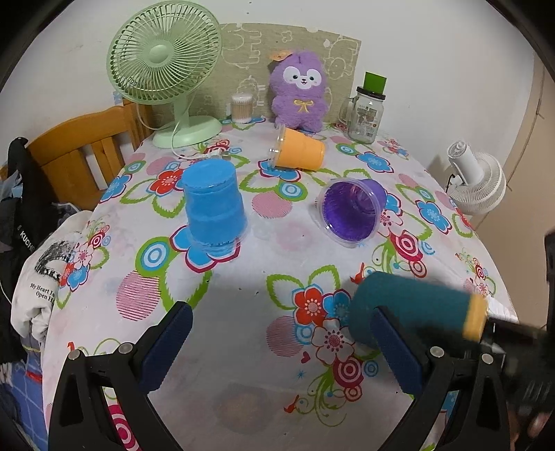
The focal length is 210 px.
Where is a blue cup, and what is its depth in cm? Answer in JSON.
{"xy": [213, 208], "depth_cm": 19.0}
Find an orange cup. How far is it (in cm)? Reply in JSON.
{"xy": [300, 149], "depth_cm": 29.9}
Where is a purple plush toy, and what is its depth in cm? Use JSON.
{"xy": [300, 92], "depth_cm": 39.6}
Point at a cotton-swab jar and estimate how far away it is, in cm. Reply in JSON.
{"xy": [242, 108], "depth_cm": 45.4}
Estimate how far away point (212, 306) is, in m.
0.185
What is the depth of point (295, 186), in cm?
31.1
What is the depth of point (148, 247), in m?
0.219
